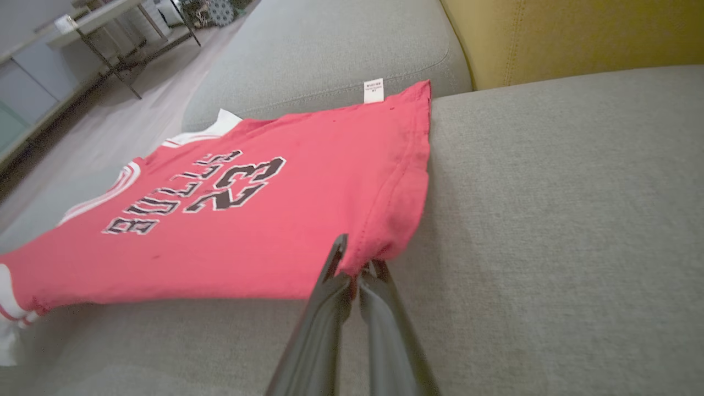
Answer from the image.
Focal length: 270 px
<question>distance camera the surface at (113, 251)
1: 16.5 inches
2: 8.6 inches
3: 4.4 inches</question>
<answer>2: 8.6 inches</answer>
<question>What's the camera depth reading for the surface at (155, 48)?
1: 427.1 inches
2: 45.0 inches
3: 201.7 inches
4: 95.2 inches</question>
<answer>4: 95.2 inches</answer>
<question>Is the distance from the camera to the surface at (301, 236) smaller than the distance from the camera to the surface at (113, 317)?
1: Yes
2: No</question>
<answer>1: Yes</answer>
